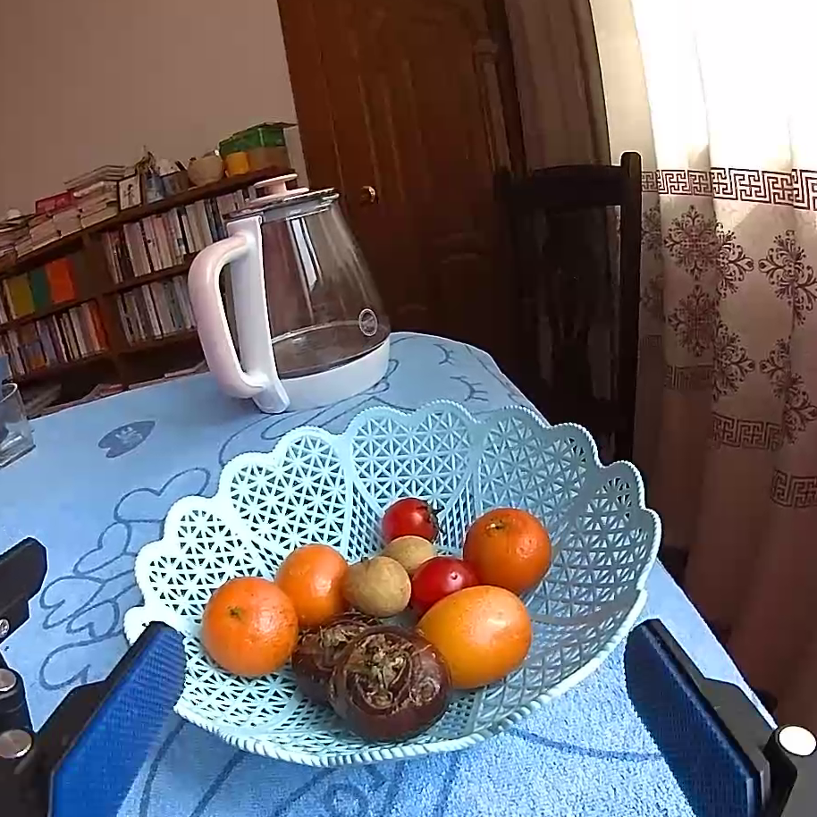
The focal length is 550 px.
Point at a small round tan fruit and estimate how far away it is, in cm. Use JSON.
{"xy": [378, 583], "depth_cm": 21.4}
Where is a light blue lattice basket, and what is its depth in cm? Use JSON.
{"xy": [318, 486], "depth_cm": 30.2}
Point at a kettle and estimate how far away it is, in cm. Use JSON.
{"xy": [304, 337], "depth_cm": 46.2}
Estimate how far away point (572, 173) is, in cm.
103.4
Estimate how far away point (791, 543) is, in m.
0.64
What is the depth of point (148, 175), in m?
1.68
